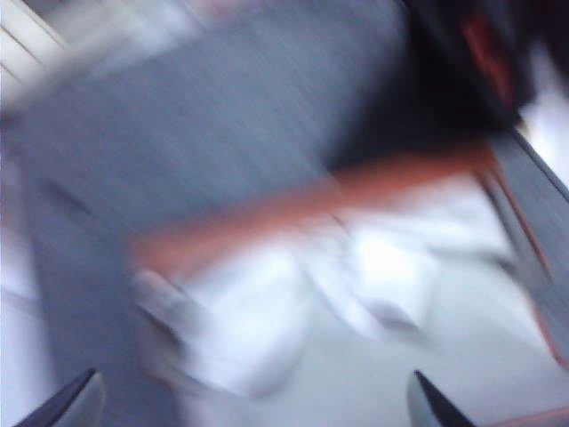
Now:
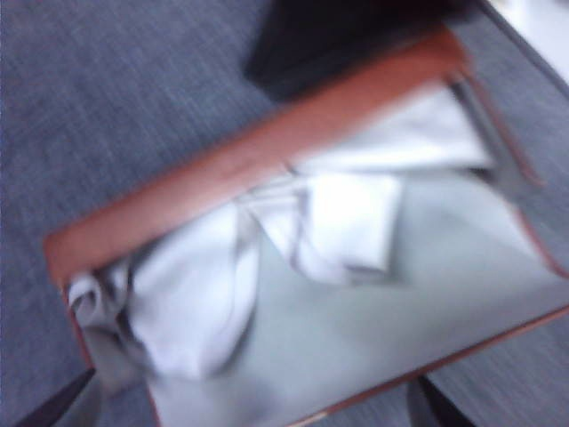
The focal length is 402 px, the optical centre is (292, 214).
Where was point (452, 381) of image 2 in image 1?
out of view
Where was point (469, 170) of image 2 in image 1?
[496, 262]
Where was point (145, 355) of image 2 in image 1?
[199, 368]
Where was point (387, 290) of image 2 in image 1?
[414, 351]
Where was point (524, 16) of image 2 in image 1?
[549, 150]
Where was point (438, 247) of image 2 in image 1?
[463, 321]
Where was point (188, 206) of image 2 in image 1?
[265, 246]
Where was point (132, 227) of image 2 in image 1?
[218, 255]
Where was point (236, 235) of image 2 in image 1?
[295, 279]
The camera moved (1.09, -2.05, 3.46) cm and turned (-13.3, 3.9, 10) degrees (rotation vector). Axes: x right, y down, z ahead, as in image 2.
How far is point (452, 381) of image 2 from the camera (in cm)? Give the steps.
Same point in image 1: out of view, so can't triangulate
Depth by eye ~ 14.7 cm
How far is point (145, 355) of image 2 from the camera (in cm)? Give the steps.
Same point in image 1: (199, 368)
Lens distortion: small
With the camera's turn undone = (199, 368) rotated by (13.3, -3.9, -10) degrees = (196, 285)
Disparity in y = 285 - 355 = -70 px
Pixels from centre = 285 - 214 = 71 px
Depth = (focal length * move down - pixels from centre * move ahead) / disparity = (402 * (-2.05) - 71 * 3.46) / (-70) = (-824.1 - 245.66) / (-70) = -1069.76 / (-70) = 15.3 cm
